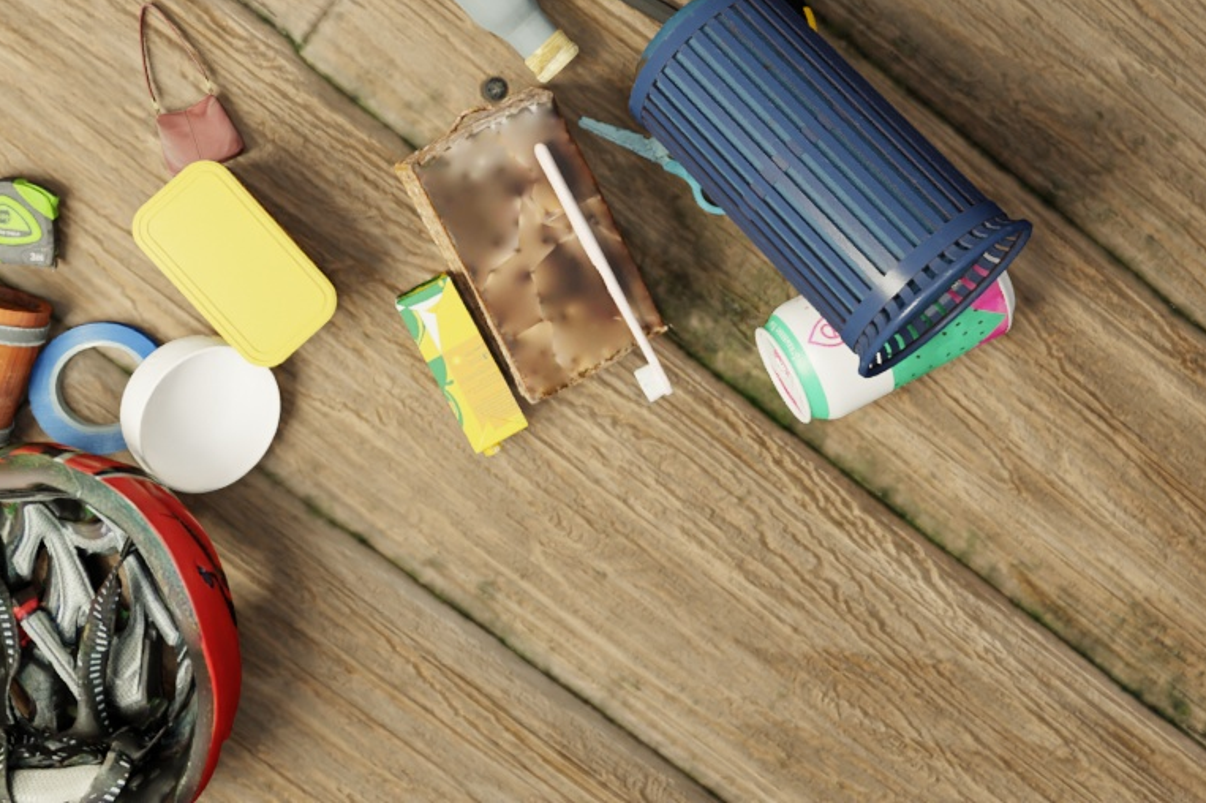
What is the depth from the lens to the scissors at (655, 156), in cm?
103.8
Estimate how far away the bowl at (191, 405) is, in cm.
97.5
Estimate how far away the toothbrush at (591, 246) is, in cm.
91.8
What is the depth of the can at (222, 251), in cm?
96.3
